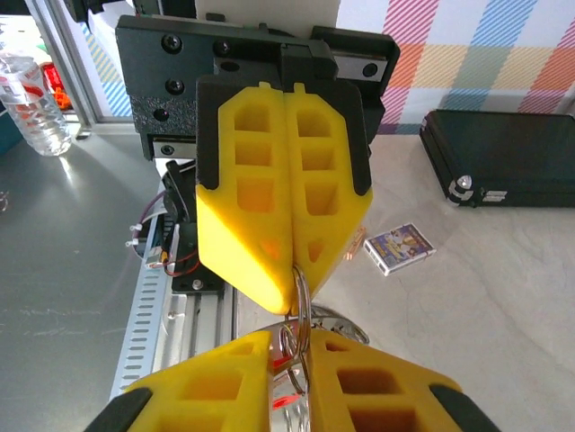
How big is the depth gap between the surface at (45,96) and the surface at (482,378)?
Around 15.8 centimetres

Taking 9 centimetres as the threshold, is the surface at (315,25) beyond it from the camera?
Yep

How much more distant from the viewpoint is the surface at (503,22) than the surface at (163,335)?
Around 19.9 centimetres

From this vantage point, how far off is the surface at (482,285)?
Around 50.1 centimetres

Need depth of the surface at (120,187) from the camera.
Around 59.4 centimetres

If I drew a straight line from the surface at (482,285) to the surface at (163,335), how long would it be?
Around 43.9 centimetres

